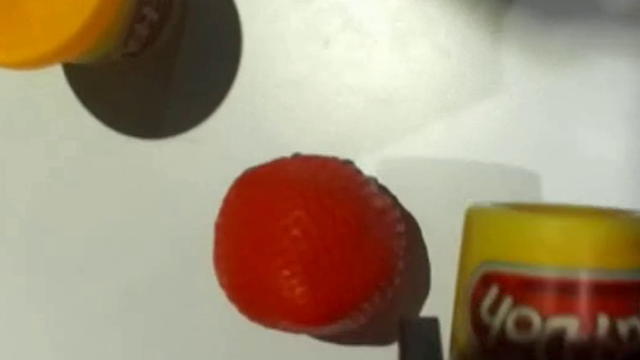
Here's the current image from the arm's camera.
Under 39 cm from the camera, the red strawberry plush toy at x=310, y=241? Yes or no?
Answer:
Yes
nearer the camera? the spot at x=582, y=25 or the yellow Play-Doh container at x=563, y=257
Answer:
The yellow Play-Doh container at x=563, y=257
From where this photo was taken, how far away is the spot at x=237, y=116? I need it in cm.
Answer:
24.2 cm
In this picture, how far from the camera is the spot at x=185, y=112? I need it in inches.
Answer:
9.7 in
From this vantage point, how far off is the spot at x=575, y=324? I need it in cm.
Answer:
14.2 cm
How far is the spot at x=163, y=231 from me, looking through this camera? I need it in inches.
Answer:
9.7 in
